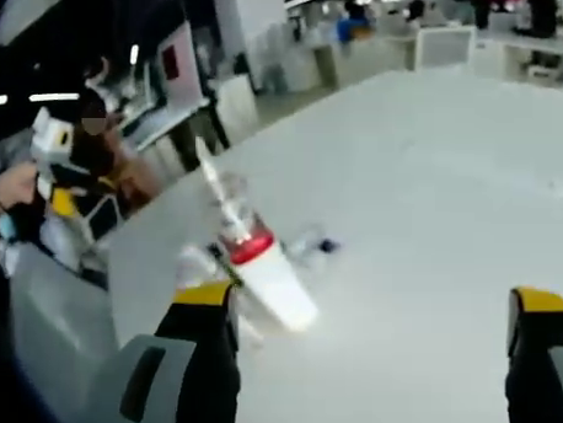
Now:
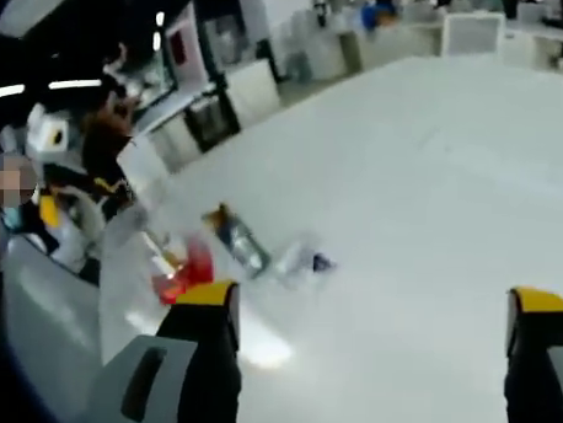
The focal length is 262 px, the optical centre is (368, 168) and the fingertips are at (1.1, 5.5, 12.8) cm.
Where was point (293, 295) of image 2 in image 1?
[300, 285]
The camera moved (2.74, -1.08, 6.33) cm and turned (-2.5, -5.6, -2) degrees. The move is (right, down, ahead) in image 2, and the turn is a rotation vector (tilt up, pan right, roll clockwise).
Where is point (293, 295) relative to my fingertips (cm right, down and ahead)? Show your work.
Same point in image 1: (300, 285)
Lens distortion: too large to triangulate
Estimated depth ≈ 21.6 cm
Right of the camera ≈ -7.0 cm
Down from the camera ≈ 11.8 cm
Offset = (right, down, depth) - fingertips = (-7.0, 11.8, 21.6) - (1.1, 5.5, 12.8) = (-8.1, 6.3, 8.8) cm
If I closed now, would that point be between the fingertips? no
